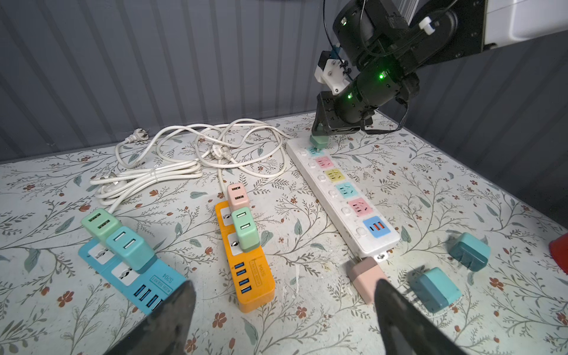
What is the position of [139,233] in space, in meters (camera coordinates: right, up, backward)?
(-0.234, -0.086, -0.323)

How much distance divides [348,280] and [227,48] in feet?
1.78

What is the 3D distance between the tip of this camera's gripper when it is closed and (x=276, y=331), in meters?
0.20

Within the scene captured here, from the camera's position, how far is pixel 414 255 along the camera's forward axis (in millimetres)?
334

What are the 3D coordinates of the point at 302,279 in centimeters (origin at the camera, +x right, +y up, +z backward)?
(2.7, -14.0, -29.4)

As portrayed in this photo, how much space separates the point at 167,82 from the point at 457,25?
0.54 metres

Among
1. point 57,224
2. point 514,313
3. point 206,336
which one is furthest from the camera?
point 57,224

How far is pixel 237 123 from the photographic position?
0.60m

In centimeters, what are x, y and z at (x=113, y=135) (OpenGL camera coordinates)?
(-43.2, 9.8, -50.3)

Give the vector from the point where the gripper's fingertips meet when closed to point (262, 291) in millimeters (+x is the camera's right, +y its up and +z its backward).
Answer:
(-26, -82, -156)

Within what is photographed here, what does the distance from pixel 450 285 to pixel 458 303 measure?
1.44 inches

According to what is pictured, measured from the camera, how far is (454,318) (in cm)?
27.3

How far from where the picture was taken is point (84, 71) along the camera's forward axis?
1.348ft

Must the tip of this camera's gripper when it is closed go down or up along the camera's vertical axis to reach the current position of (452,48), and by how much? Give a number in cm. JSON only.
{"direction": "up", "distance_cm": 17.5}

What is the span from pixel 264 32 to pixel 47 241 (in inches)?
22.69

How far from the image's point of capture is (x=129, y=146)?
475 millimetres

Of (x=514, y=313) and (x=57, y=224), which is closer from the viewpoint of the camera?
(x=514, y=313)

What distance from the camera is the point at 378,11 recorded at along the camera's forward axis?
0.810ft

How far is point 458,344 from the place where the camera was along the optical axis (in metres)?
0.25

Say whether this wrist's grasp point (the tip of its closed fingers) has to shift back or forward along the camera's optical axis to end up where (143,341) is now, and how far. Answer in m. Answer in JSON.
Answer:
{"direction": "back", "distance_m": 0.032}

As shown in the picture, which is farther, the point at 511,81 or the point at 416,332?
the point at 511,81

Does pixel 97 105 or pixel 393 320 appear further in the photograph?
pixel 97 105

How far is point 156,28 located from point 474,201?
30.16 inches

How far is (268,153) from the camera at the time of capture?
1.593 ft

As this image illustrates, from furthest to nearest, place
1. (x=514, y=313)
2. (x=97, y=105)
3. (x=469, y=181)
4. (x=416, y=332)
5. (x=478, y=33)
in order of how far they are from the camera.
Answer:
(x=469, y=181)
(x=97, y=105)
(x=514, y=313)
(x=478, y=33)
(x=416, y=332)

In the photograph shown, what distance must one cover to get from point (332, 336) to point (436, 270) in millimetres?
178

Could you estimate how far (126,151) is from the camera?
463 mm
